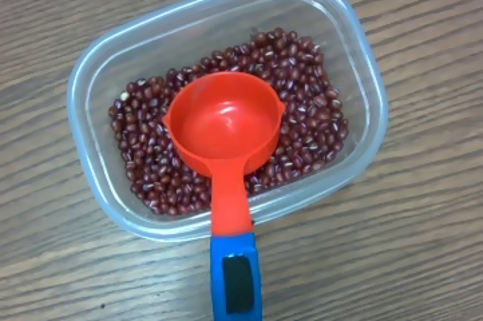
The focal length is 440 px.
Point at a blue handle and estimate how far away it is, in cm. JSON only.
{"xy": [236, 276], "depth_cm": 20.0}
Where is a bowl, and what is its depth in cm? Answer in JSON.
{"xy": [293, 2], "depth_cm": 23.4}
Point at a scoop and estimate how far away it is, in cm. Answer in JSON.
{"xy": [221, 121], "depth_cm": 26.5}
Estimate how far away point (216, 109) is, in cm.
26.6
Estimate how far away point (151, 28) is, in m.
0.227
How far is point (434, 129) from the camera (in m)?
0.294
